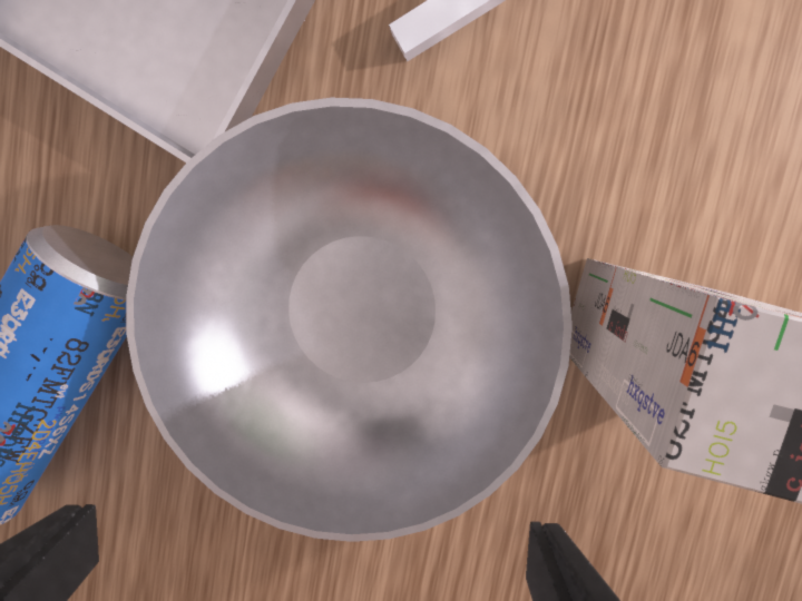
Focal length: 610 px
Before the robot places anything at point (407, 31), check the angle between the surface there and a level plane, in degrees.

0°.

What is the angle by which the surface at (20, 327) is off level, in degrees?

1°.

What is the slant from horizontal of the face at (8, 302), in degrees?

22°.

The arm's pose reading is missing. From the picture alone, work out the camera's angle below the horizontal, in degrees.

81°.

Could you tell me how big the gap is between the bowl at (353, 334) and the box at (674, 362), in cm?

0.7 centimetres.

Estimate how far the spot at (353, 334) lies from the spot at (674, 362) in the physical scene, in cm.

15.5 centimetres.

